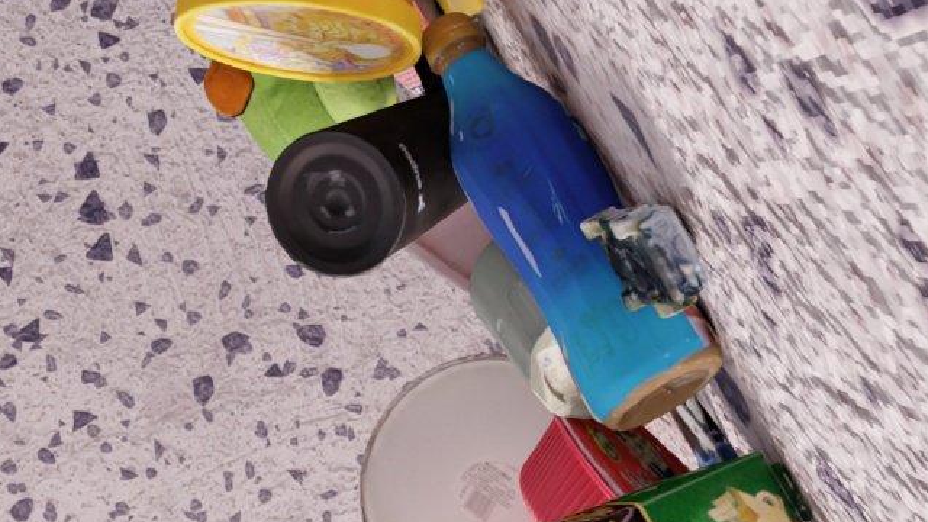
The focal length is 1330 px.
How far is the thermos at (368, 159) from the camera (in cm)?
70.6
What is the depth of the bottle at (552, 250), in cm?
62.5
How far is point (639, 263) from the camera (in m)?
0.508
